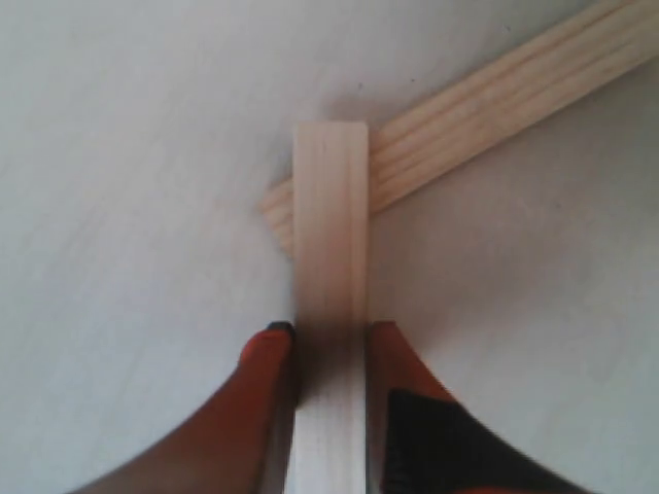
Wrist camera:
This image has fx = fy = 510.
Seen from the camera, the spot at 590,77 lies at a depth of 12.3 centimetres.
The distance between the camera and the spot at 534,262 comes out to 12.8 centimetres.
The z-distance from the camera to the spot at 78,184 is 13.6 centimetres.
The spot at 91,110 and the spot at 65,325 are 5.7 centimetres apart.
